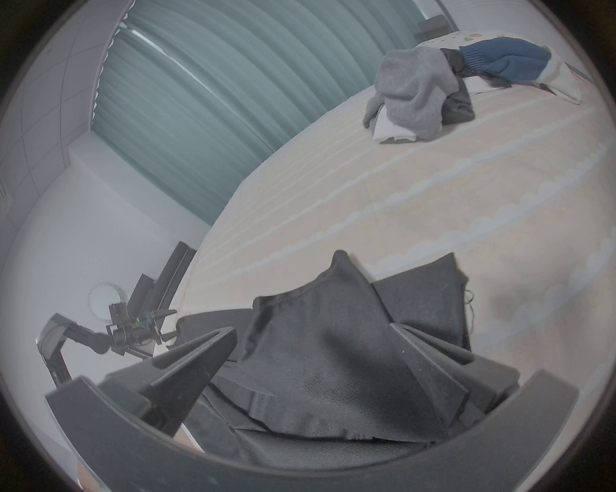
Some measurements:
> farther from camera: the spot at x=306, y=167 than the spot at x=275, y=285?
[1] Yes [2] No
1
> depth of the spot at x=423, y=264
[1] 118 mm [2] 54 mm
1
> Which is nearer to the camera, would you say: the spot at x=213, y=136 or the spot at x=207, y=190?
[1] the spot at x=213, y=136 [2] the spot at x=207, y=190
1
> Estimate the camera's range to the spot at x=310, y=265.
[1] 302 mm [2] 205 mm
2
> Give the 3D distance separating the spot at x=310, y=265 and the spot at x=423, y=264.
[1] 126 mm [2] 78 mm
1
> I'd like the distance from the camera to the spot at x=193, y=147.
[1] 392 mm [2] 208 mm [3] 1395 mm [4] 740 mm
3
